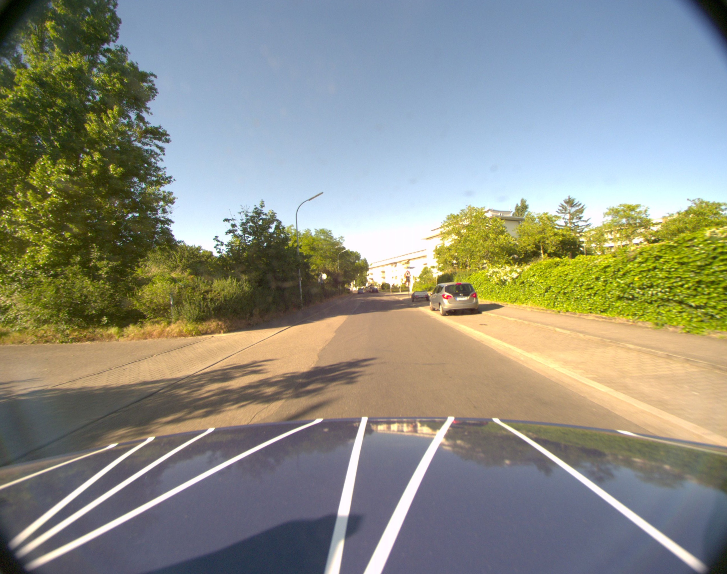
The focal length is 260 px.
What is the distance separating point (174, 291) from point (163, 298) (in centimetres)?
66

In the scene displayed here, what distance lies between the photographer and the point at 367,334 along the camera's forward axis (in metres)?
8.88

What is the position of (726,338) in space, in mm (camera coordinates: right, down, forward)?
(7101, 955, 5008)

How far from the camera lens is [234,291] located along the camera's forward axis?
37.7ft

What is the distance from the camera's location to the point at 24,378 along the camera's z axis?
562 cm

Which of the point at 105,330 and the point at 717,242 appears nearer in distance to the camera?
the point at 717,242

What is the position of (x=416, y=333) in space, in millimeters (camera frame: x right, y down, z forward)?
(1732, 1446, 8511)

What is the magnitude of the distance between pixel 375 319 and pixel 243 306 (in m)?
5.98

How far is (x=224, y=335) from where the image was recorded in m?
9.97

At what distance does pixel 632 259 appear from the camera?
670 centimetres

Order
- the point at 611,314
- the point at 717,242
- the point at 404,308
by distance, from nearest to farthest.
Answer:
the point at 717,242
the point at 611,314
the point at 404,308

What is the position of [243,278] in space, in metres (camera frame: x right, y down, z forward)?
(-5.98, -0.57, 12.52)

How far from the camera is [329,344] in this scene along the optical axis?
25.8ft

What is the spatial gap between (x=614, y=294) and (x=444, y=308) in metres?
5.81

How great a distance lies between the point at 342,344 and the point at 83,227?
11.4 m

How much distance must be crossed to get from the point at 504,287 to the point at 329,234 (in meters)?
41.6

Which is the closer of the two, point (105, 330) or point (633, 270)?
point (633, 270)

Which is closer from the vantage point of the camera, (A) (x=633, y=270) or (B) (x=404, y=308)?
(A) (x=633, y=270)

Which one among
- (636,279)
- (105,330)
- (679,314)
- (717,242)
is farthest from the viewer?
(105,330)

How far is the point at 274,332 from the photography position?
10834mm

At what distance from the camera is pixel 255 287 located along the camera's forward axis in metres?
13.1

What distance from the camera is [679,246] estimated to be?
5.68 meters

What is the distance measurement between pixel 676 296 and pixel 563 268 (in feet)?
14.3
